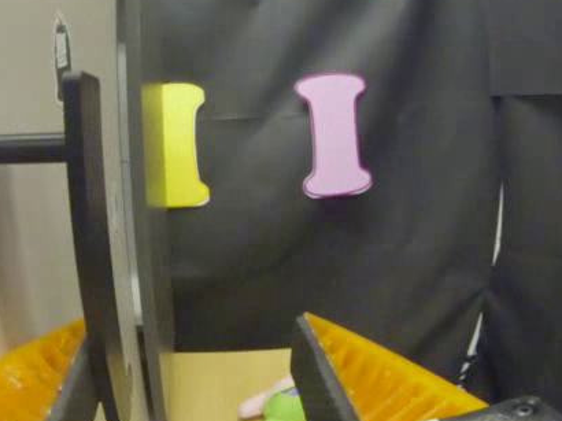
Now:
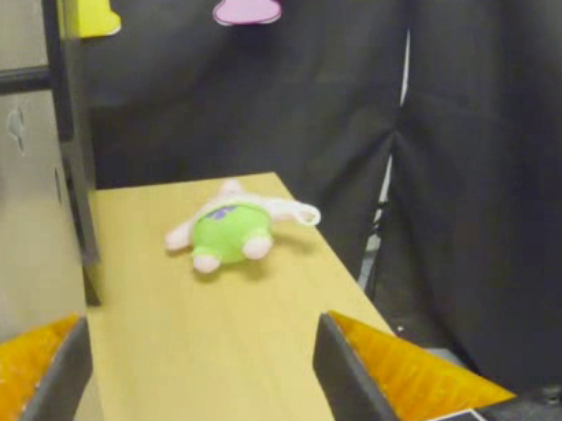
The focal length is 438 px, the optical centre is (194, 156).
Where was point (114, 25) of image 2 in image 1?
[203, 196]
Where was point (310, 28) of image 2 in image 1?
[402, 194]
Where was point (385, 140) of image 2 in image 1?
[476, 299]
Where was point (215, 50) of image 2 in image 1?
[306, 223]
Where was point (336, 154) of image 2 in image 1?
[425, 316]
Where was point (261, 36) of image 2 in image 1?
[352, 207]
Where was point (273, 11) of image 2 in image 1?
[364, 181]
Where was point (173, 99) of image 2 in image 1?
[261, 267]
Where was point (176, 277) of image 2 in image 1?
out of view
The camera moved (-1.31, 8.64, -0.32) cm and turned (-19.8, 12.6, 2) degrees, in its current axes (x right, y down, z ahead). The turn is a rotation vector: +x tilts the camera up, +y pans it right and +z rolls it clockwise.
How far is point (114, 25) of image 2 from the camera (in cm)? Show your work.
Match in image 1: (203, 196)
Lens distortion: too large to triangulate
Estimated depth ≈ 88.8 cm
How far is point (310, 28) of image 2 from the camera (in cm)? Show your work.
Match in image 1: (402, 194)
Lens distortion: too large to triangulate
Estimated depth ≈ 94.8 cm
